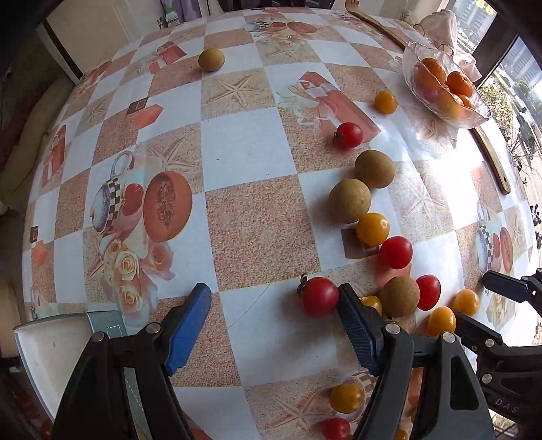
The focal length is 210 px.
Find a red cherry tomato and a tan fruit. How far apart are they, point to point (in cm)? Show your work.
Red cherry tomato: pixel (428, 283), depth ~ 10.1 cm
Tan fruit: pixel (351, 194), depth ~ 10.7 cm
Gap across the image ~ 7.6 cm
Depth gap = 10.7 - 10.1 = 0.6 cm
Total distance = sqrt(gap across the image**2 + depth gap**2) = sqrt(7.6**2 + 0.6**2) = 7.6 cm
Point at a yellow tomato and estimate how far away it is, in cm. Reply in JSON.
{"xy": [373, 226], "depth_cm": 11.0}
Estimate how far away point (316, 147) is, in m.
0.138
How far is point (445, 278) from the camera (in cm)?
11.6
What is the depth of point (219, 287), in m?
0.119
